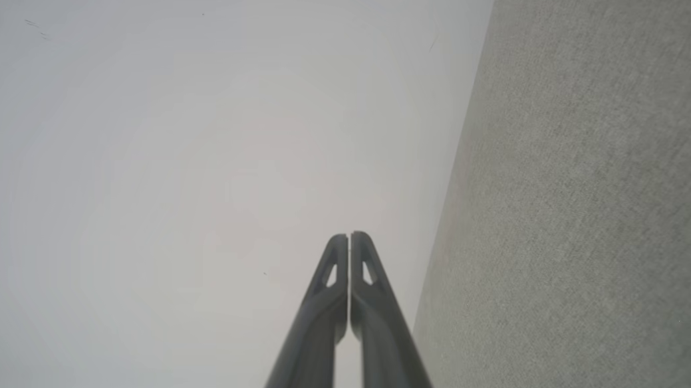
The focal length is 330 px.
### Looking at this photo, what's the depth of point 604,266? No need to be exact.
17cm.

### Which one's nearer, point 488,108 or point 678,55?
Point 678,55.

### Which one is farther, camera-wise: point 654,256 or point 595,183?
Point 595,183.

